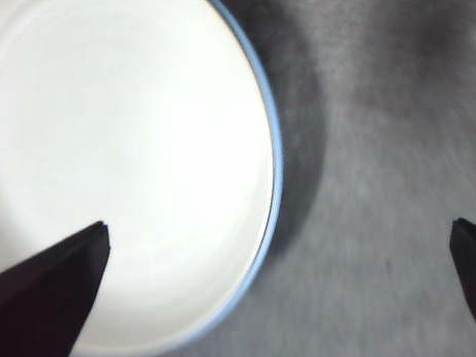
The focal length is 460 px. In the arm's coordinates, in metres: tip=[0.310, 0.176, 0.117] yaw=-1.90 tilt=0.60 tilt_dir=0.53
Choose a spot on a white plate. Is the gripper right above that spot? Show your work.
White plate: at (107, 96)
Going straight down, the gripper lands at: (376, 193)
Offset right in the picture: about -0.140 m
Offset up in the picture: about 0.044 m
Picture right, in the arm's axes = (cos(yaw), sin(yaw)) = (cos(-1.90), sin(-1.90)) = (-0.323, -0.946)
Picture up, in the arm's axes = (-sin(yaw), cos(yaw)) = (0.946, -0.323)
Move = offset right * picture right + offset up * picture up = -0.140 * (-0.323, -0.946) + 0.044 * (0.946, -0.323) = (0.087, 0.118) m
Goal = tip + move = (0.310, 0.176) + (0.087, 0.118) = (0.397, 0.294) m
Distance to move = sqrt(0.087^2 + 0.118^2) = 0.147 m
Lined up (within 0.02 m)? 0.147 >= 0.02, so no
